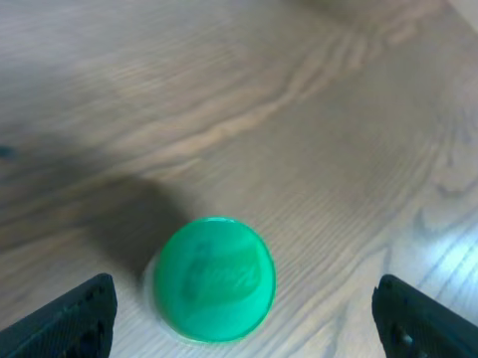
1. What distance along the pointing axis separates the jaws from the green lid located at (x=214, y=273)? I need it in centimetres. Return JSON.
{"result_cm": 6}
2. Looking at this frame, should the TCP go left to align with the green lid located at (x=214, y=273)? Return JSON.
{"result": true}
